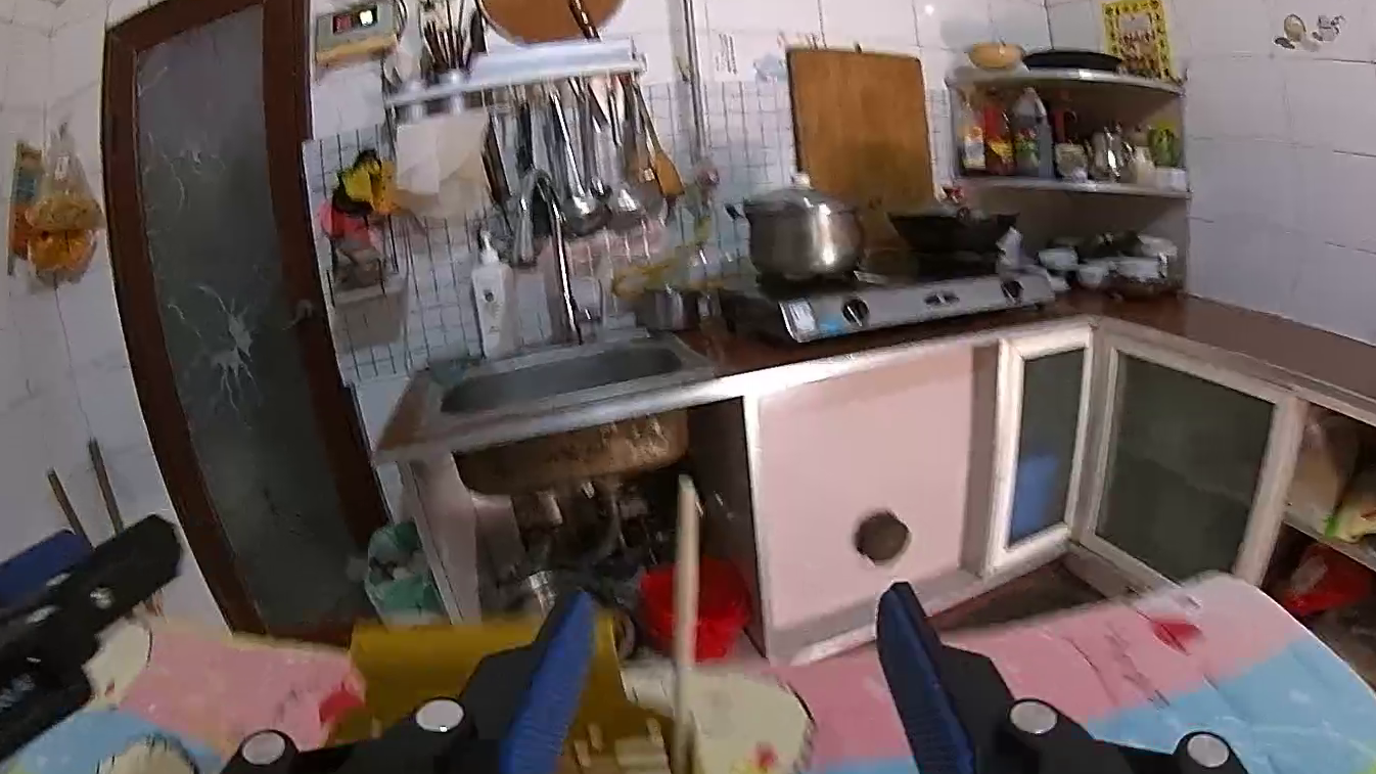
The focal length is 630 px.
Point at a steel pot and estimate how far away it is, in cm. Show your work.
Position in the image: (805, 235)
Endpoints: (749, 236), (859, 217)
Size in pixels = √((859 − 749)² + (236 − 217)²) = 112 px
True size ≈ 22.9 cm
Depth = focal length × true size ÷ size in pixels = 630 × 22.9 ÷ 112 = 128.8 cm
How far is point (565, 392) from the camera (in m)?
1.077
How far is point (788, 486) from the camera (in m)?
1.198
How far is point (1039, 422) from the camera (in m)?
1.353
